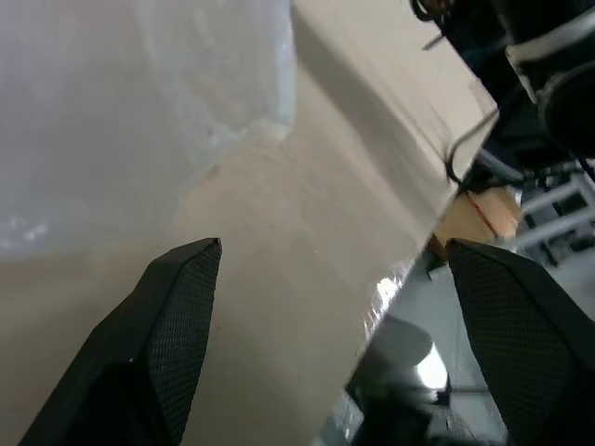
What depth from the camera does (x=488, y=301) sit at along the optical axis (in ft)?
0.261

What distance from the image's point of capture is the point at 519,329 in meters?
0.069

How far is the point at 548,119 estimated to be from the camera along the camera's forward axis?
0.247 metres

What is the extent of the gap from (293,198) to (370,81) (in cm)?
17.8

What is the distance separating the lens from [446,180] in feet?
1.065

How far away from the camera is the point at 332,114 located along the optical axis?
9.91 inches

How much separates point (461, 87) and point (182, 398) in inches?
20.42

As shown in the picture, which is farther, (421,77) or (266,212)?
(421,77)

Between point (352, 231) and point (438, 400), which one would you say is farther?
point (438, 400)

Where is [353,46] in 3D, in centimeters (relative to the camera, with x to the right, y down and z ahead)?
(5.2, -15.9, 32.7)

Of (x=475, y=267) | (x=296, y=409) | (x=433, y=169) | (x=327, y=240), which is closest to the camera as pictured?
(x=475, y=267)

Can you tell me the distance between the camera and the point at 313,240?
0.187m

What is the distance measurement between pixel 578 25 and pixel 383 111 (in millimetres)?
133

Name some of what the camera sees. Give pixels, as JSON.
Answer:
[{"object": "bag", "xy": [139, 111]}]

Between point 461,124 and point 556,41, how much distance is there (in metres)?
0.189

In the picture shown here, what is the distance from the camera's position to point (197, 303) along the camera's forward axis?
0.270 ft

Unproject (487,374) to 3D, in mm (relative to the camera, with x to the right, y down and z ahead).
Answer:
(41, 32, 77)

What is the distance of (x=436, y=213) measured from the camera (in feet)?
0.937
